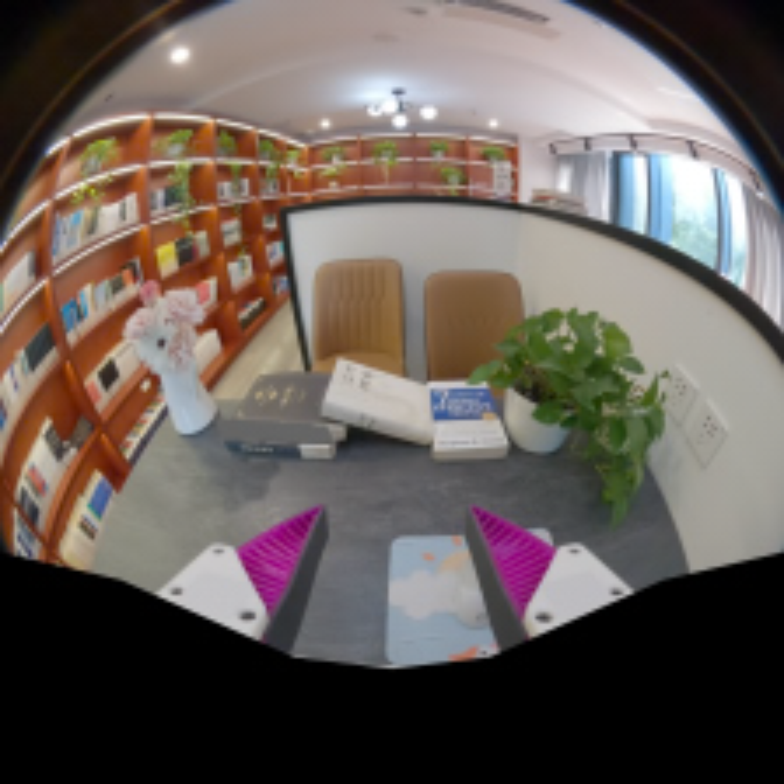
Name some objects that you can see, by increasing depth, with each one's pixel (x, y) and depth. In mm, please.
- green potted plant: [561, 372]; 337 mm
- white flower vase: [526, 432]; 522 mm
- white book: [358, 393]; 568 mm
- blue and white book: [467, 425]; 576 mm
- white flower vase: [190, 407]; 592 mm
- dark gray book: [295, 397]; 606 mm
- brown leather chair: [467, 313]; 1078 mm
- brown leather chair: [355, 306]; 1345 mm
- green potted plant: [386, 152]; 3396 mm
- green potted plant: [334, 155]; 3450 mm
- green potted plant: [453, 180]; 3598 mm

